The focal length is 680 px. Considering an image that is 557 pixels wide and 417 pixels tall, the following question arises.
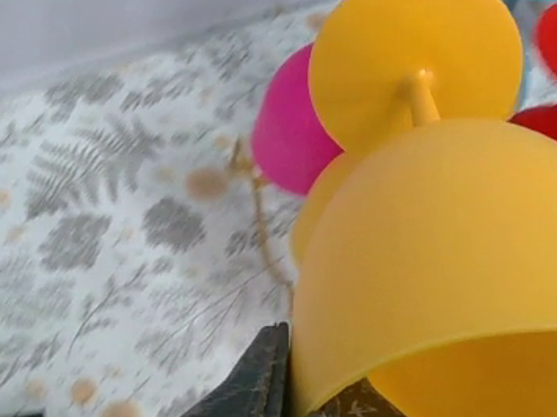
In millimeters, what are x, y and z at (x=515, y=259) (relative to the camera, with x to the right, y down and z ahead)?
(36, 8, 100)

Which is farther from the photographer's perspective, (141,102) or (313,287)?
(141,102)

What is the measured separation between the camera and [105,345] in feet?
1.899

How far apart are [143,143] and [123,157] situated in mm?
27

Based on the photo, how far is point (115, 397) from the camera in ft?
1.819

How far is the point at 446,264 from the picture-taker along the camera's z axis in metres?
0.103

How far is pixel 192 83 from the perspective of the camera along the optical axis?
0.764 m

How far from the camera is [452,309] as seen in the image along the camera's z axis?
94 millimetres

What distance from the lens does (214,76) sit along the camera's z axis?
77.6 centimetres

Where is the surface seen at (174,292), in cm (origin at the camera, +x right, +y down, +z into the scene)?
(-9.4, 7.7, 61.7)

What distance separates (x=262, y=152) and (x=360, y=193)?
0.346m

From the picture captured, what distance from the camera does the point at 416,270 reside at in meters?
0.105

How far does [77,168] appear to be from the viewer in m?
0.677

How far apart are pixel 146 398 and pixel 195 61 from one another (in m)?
0.395

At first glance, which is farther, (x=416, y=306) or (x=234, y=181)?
(x=234, y=181)

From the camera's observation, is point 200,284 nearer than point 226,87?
Yes

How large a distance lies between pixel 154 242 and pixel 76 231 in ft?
0.237

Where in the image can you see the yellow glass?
(495,271)
